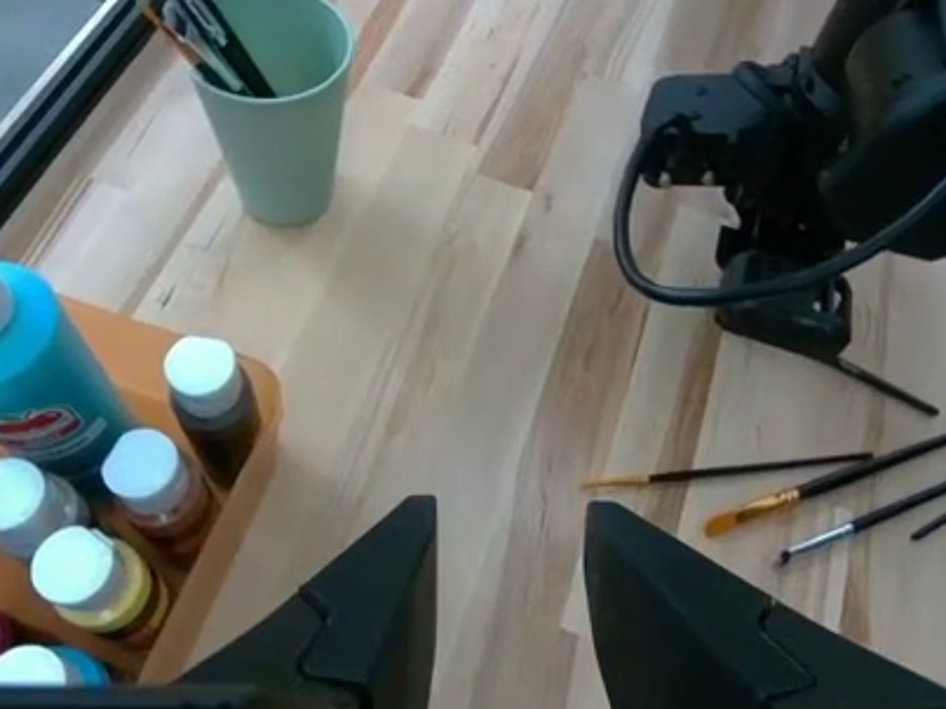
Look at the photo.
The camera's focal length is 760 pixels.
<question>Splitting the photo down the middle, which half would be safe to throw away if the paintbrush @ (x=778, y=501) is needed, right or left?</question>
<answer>left</answer>
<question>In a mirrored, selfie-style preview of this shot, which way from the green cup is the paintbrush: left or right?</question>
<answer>left</answer>
